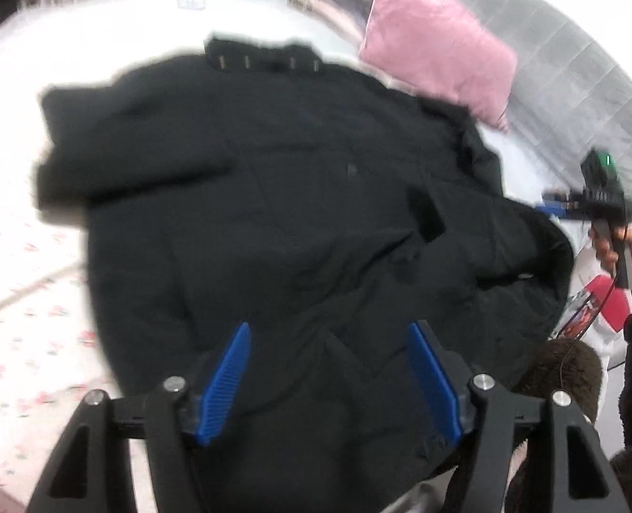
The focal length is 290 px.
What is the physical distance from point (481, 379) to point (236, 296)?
192 millimetres

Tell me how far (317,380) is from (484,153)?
1.677 ft

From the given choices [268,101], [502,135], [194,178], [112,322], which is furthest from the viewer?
[502,135]

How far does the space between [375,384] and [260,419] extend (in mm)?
96

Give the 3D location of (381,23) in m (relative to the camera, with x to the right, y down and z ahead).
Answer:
(0.168, -0.628, 0.587)

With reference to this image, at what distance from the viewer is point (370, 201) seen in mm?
346

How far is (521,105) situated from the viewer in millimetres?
839

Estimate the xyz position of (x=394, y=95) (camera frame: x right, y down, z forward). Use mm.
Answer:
(161, -336, 526)

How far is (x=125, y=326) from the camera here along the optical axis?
7.14 inches

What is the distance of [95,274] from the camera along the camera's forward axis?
0.189 m

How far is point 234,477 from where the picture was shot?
146mm

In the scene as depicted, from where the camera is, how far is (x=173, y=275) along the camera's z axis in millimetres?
216

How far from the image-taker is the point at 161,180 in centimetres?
25.4

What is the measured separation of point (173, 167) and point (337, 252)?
0.624 ft

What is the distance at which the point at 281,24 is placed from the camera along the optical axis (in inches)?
25.62

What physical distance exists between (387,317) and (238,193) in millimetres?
188

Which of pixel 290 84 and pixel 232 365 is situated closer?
pixel 232 365

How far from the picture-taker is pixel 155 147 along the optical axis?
0.263 metres

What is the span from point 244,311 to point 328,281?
0.270 feet

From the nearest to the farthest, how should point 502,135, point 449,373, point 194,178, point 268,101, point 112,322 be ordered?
point 449,373, point 112,322, point 194,178, point 268,101, point 502,135

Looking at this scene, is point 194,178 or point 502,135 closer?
point 194,178

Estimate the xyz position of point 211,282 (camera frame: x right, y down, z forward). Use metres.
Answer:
(-0.084, 0.021, 0.223)

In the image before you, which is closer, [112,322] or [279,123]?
[112,322]
